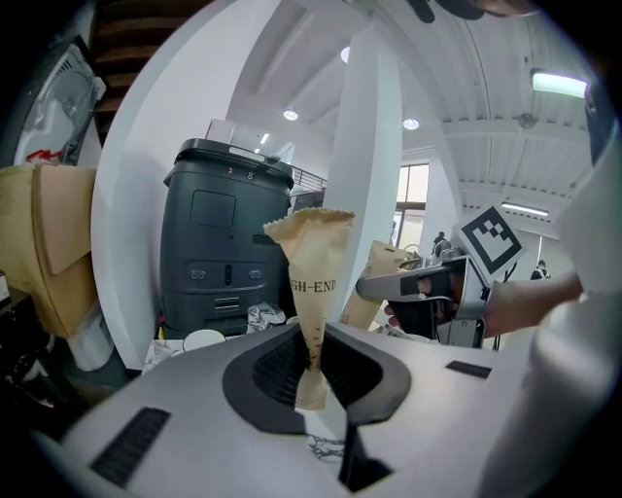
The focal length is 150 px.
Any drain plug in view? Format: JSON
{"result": false}
